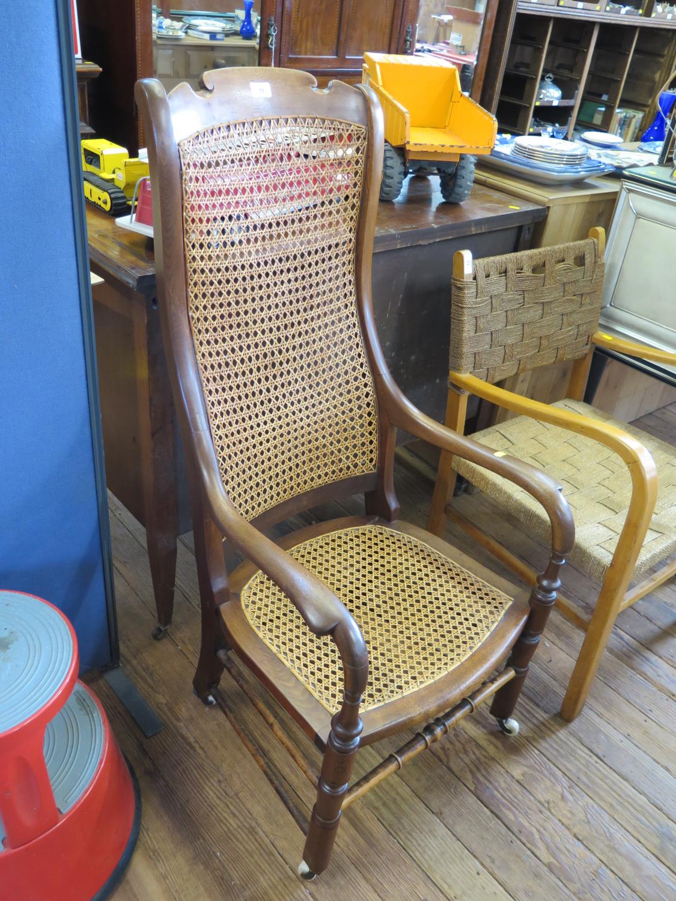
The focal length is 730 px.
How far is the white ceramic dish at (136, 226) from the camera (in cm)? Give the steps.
Endpoints: (114, 219), (153, 233)
True span ≈ 7.8 cm
Span in pixels = √((153 - 114)² + (233 - 219)²) = 41 px
Depth = focal length · true span / span in pixels = 730 · 7.8 / 41 = 138.9 cm
